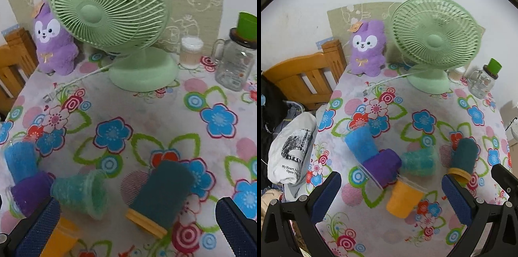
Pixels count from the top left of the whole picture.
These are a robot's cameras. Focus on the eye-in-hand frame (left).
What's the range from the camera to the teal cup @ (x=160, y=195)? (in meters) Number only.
0.251
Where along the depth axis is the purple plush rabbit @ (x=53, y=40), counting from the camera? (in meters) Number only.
0.392
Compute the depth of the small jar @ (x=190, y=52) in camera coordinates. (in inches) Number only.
15.8
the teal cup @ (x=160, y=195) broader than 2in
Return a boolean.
true
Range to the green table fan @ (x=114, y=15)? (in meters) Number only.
0.221
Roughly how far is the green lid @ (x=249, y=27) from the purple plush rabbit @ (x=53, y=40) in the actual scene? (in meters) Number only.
0.451
